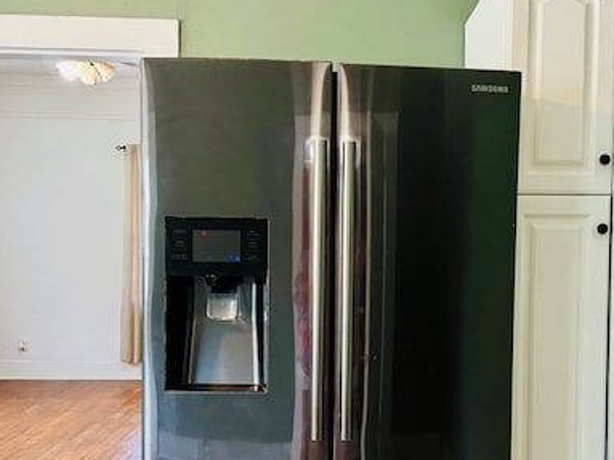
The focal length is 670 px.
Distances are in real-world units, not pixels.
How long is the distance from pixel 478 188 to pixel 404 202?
0.18m

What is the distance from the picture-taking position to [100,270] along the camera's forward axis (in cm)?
660

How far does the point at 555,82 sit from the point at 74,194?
18.4 ft

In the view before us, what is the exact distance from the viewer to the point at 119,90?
259 inches

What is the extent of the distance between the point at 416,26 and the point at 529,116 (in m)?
0.68

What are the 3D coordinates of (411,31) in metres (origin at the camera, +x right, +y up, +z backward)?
(0.35, 0.66, -2.27)

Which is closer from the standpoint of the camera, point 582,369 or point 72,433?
point 582,369

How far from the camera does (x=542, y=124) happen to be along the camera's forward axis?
1747 millimetres

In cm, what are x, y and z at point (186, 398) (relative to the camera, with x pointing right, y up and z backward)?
(-27, -38, -151)

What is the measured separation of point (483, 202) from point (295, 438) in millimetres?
693

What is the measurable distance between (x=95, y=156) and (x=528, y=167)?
217 inches

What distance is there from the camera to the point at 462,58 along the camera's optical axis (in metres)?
2.25

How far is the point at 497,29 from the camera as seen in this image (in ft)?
6.13

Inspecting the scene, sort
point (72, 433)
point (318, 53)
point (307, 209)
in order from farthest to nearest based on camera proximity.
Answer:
point (72, 433)
point (318, 53)
point (307, 209)

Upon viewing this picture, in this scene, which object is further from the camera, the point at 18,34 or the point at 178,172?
the point at 18,34

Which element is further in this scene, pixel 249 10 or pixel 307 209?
pixel 249 10

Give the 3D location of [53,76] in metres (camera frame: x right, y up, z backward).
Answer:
(-2.26, 1.37, -6.47)

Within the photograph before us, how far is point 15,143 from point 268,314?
229 inches

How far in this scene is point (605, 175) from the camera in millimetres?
1733

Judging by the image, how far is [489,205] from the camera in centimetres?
154

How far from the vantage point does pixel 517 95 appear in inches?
60.9

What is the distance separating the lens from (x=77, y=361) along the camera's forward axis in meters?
6.57

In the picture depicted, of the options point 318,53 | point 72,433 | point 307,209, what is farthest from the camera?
point 72,433
